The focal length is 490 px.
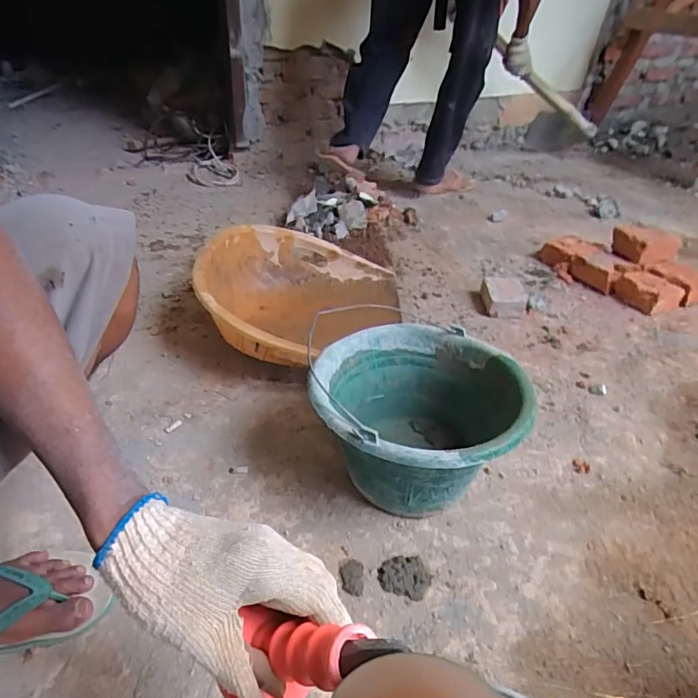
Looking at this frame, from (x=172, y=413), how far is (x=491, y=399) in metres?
0.479

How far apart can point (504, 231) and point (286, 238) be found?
0.597 metres

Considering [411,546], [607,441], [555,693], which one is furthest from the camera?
[607,441]

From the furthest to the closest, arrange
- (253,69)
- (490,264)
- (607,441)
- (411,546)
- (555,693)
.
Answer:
(253,69) → (490,264) → (607,441) → (411,546) → (555,693)

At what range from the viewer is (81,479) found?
0.277 m

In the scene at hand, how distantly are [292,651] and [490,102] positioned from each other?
176.4 centimetres

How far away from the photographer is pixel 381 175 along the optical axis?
1627 millimetres

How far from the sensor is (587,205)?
1.422 m

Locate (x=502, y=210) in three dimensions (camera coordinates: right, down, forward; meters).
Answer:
(0.398, -0.367, 1.406)

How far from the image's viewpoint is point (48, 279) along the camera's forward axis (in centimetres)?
33.9

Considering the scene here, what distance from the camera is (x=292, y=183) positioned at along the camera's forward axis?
1.531m

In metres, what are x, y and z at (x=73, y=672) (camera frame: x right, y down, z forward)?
(-0.284, 0.332, 0.454)

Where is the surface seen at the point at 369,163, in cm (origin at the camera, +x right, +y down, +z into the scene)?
(5.2, -58.5, 163.7)

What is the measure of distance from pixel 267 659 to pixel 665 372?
2.852ft

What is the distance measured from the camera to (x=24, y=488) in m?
0.622

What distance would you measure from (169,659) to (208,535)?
0.312 meters

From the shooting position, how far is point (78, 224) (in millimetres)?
355

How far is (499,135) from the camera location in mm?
1790

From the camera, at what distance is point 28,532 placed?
0.568m

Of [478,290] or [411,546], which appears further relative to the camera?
[478,290]

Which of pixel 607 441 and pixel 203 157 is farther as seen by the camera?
pixel 203 157
